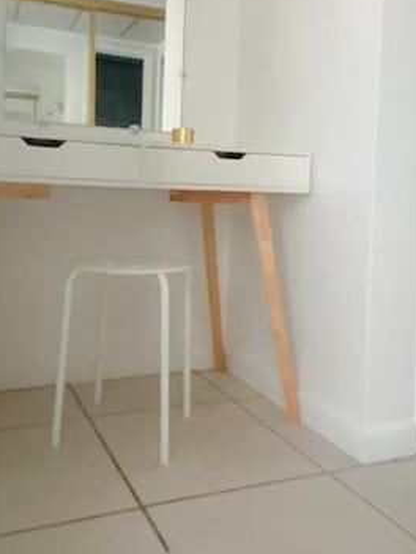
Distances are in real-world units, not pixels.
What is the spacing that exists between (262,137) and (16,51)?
812 millimetres

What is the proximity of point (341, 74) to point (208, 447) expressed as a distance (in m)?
1.00

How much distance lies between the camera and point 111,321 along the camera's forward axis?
1.79 meters

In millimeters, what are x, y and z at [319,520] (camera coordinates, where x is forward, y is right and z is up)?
(1125, 205, -447)

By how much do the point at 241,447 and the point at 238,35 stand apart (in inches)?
52.0

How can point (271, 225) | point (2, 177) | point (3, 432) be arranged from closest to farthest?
1. point (2, 177)
2. point (3, 432)
3. point (271, 225)

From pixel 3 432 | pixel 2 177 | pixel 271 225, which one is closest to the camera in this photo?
pixel 2 177

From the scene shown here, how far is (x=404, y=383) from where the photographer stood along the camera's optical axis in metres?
1.41

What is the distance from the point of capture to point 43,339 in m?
1.70

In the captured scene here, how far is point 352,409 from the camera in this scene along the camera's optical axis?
1404 millimetres

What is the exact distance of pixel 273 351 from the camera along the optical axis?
66.7 inches

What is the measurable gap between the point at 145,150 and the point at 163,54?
2.01ft

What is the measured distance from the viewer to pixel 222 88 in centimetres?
179

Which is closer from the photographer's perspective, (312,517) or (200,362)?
(312,517)

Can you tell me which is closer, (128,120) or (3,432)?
(3,432)

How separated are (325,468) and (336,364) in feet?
0.82

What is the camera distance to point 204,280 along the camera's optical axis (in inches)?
76.0

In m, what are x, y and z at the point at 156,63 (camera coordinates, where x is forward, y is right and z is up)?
(1.70, -0.18, 0.73)

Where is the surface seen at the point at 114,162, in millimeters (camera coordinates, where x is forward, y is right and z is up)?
(1242, -229, 284)

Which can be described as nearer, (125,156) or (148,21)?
(125,156)

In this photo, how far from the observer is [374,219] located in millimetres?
1299

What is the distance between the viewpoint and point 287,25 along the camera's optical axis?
5.02ft

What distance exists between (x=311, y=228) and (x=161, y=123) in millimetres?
622
